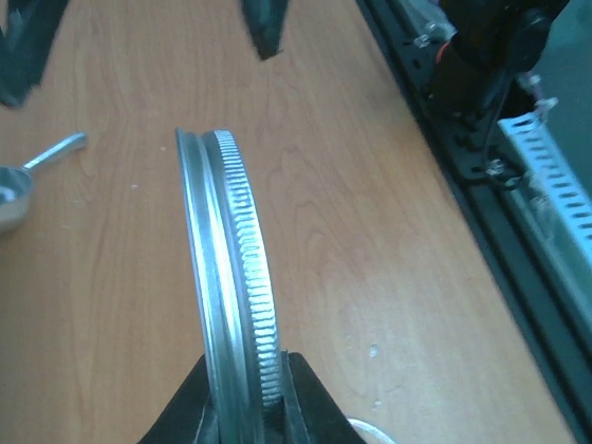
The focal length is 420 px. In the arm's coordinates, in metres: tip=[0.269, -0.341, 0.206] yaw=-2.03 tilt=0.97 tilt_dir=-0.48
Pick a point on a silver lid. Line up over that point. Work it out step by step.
Silver lid: pixel (224, 230)
Spot straight below the gripper: (252, 379)
Error right in the image ≈ -0.007 m
Error up in the image ≈ 0.020 m
Image right, in the arm's axes = (cos(yaw), sin(yaw)) = (cos(-2.03), sin(-2.03)) = (-0.443, -0.896)
Image up, in the arm's axes = (-sin(yaw), cos(yaw)) = (0.896, -0.443)
Move = error right × image right + error up × image up = -0.007 × (-0.443, -0.896) + 0.020 × (0.896, -0.443) = (0.021, -0.003) m
New position = tip + move = (0.269, -0.341) + (0.021, -0.003) = (0.290, -0.344) m
Distance to move = √(0.021² + (-0.003)²) = 0.021 m
Already lined up (within 0.02 m)? 0.021 ≥ 0.02, so no
